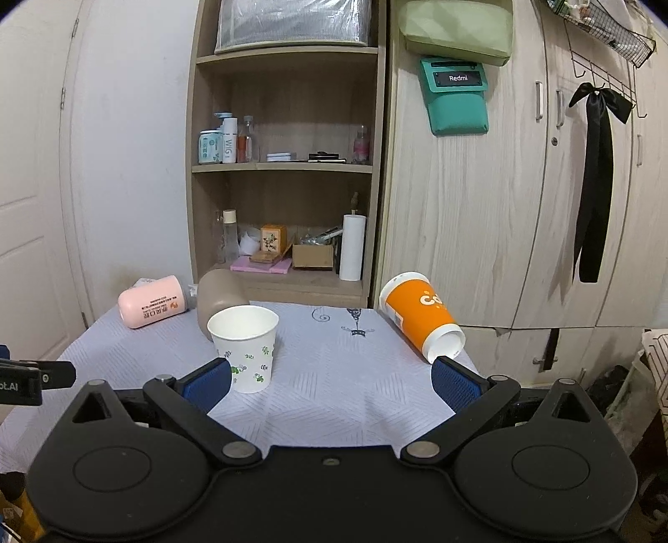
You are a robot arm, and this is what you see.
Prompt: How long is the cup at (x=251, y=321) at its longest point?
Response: around 94 mm

